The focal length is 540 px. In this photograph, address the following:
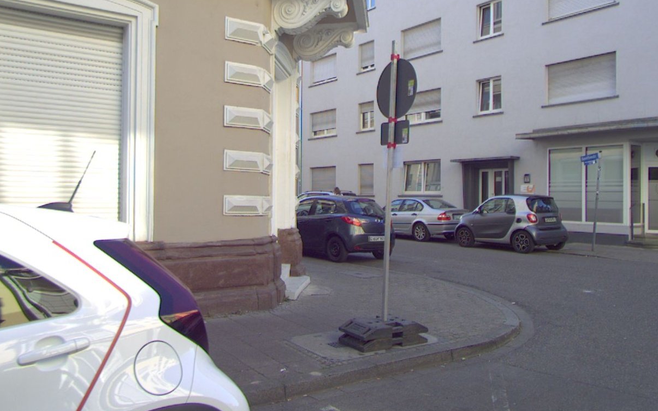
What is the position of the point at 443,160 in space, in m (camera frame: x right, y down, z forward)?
(4.48, -1.75, 21.89)

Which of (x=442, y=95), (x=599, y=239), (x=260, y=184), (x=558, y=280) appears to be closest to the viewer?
(x=260, y=184)

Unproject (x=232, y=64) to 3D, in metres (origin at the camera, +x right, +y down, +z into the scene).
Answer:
(-1.22, -1.70, 6.59)

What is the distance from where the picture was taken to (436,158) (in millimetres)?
22595

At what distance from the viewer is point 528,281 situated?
9945mm

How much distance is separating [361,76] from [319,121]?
3.79 m

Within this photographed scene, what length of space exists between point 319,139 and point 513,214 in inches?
563

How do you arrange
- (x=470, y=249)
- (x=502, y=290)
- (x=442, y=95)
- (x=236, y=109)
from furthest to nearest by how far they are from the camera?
1. (x=442, y=95)
2. (x=470, y=249)
3. (x=502, y=290)
4. (x=236, y=109)

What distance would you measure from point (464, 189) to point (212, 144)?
16135 millimetres

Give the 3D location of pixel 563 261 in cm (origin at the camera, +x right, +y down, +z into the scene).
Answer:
(502, 114, 1230)

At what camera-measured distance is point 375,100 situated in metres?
5.75

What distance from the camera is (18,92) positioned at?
5.39 meters

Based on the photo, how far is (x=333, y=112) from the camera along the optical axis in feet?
88.8

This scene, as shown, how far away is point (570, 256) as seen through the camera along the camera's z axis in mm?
13309

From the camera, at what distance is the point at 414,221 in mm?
18536

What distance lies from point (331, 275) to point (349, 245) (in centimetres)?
268

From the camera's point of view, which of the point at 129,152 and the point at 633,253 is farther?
the point at 633,253

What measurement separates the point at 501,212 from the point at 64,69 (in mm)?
12676

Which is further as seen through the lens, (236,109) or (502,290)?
(502,290)

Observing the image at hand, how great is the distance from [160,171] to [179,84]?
3.38ft

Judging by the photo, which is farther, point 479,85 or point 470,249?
point 479,85

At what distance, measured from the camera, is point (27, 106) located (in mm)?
5443

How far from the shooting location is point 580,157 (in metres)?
15.7
